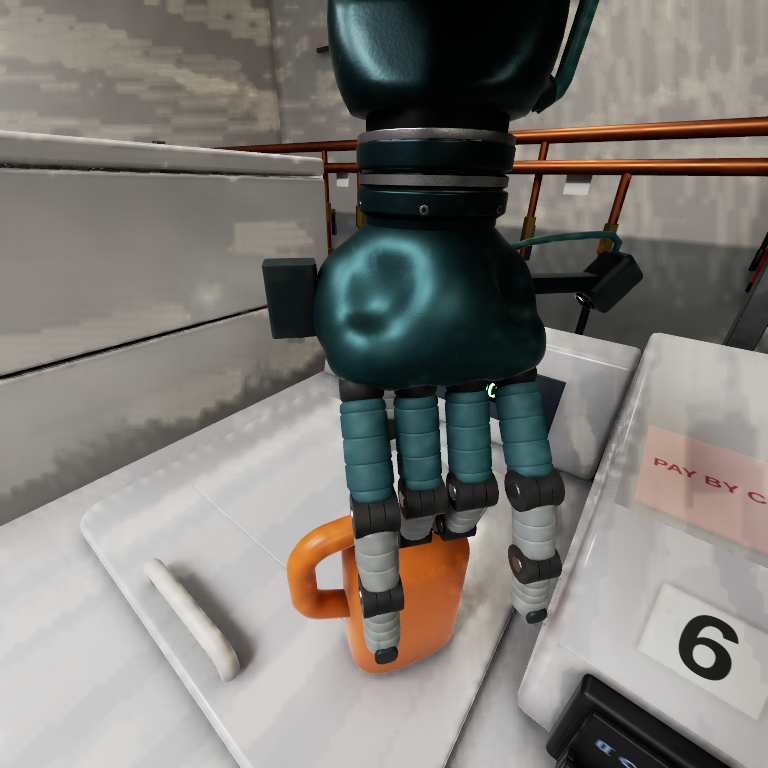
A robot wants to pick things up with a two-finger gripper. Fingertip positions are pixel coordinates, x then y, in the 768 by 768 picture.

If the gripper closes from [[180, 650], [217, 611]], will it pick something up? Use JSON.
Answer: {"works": true}

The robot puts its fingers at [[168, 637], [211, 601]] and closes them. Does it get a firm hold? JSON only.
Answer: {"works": true}

